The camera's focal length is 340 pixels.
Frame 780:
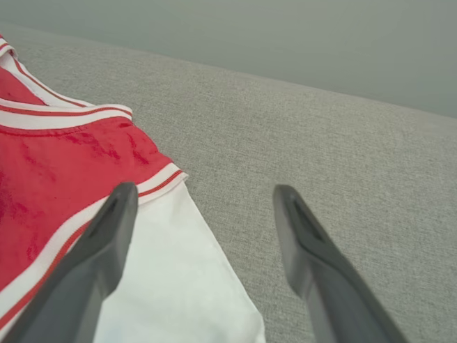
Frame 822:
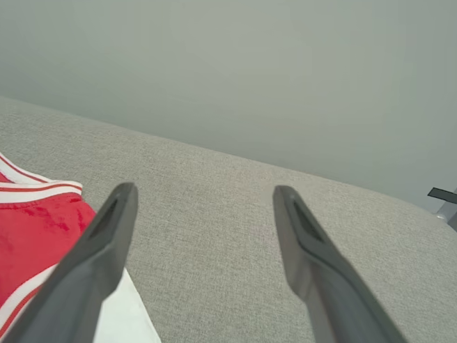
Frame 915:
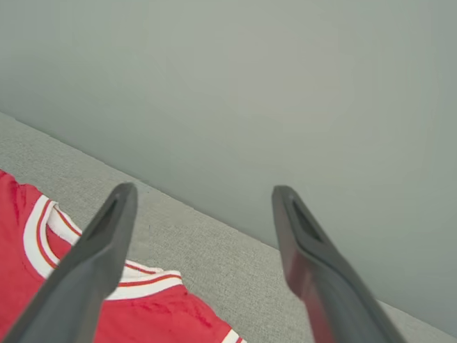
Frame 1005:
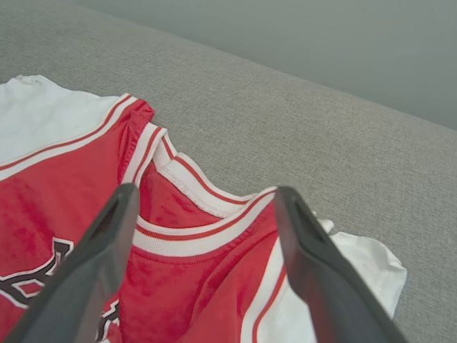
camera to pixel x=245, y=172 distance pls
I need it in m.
Estimated at 0.289 m.
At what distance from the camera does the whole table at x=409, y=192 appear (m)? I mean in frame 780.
It's roughly 0.264 m from the lens.
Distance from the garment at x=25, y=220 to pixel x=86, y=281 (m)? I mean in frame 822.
It's about 0.227 m.
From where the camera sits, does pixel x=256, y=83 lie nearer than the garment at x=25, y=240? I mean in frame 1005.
No
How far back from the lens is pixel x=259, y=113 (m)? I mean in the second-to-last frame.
The depth is 0.515 m.
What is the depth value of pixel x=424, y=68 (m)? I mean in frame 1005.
I'd say 0.528 m.
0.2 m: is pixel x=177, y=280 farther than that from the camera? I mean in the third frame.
Yes
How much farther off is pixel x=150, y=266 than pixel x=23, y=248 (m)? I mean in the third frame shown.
Around 0.045 m, I think.
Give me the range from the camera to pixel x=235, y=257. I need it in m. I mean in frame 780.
Roughly 0.192 m.
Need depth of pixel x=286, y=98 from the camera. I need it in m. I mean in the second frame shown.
It's roughly 0.588 m from the lens.
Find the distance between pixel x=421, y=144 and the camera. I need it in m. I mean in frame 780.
Roughly 0.320 m.
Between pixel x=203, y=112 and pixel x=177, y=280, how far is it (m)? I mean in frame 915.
About 0.306 m apart.
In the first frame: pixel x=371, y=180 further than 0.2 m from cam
Yes
